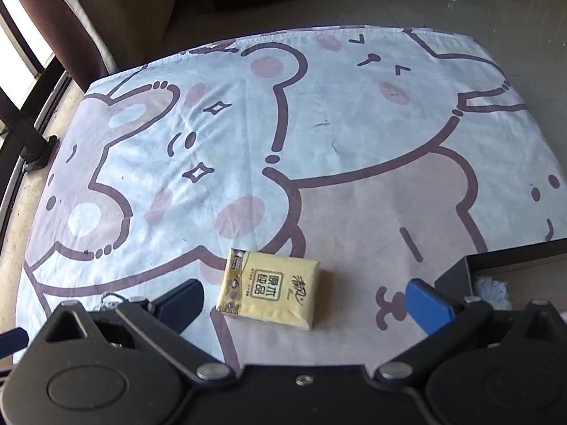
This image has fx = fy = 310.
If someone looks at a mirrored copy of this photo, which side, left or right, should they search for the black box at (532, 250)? left
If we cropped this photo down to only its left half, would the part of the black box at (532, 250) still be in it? no
